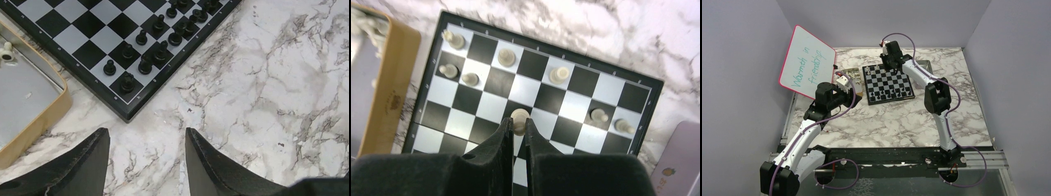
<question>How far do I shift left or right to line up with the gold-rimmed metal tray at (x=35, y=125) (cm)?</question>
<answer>12.2 cm to the left</answer>
